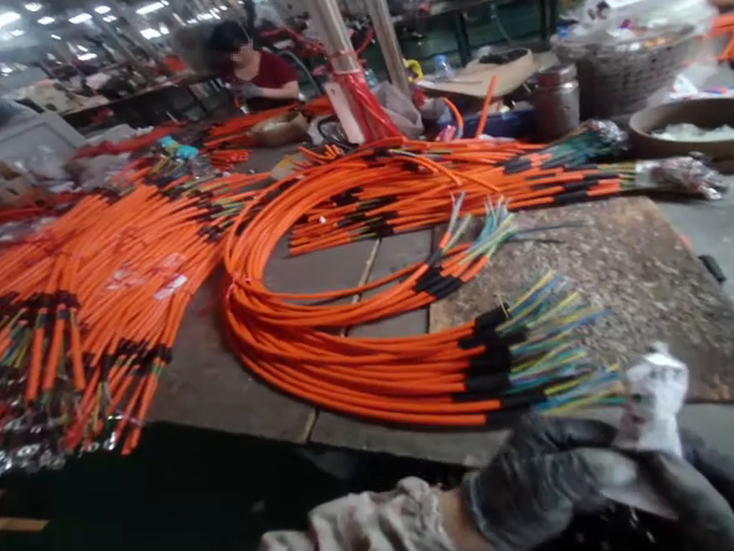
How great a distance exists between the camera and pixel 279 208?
0.875 metres

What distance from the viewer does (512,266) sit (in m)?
0.623

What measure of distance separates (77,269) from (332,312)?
473 millimetres

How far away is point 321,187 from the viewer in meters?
0.849

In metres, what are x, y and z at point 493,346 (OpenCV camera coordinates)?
(0.158, 0.113, 0.512)

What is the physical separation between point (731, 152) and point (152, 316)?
1.113m

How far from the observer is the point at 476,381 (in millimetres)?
504

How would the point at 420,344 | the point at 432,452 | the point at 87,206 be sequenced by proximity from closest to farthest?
the point at 432,452, the point at 420,344, the point at 87,206

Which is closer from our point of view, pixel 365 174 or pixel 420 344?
pixel 420 344

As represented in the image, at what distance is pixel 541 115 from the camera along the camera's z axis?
718 mm

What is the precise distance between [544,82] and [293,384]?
2.673ft

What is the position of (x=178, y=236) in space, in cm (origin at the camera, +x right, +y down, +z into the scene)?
(-41.3, -11.8, 85.8)

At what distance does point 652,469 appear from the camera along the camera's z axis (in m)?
0.245

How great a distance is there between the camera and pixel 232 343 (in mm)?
710

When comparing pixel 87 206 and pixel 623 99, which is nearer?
pixel 623 99

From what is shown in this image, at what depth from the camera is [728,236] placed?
0.573 meters

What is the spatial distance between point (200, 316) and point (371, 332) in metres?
0.389

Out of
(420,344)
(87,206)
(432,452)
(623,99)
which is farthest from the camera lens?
(87,206)

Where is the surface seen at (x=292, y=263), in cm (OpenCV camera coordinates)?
(-21.9, -5.3, 116.7)

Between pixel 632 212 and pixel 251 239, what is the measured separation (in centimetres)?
73.1

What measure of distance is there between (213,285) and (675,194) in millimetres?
901

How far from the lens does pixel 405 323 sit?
0.621 meters
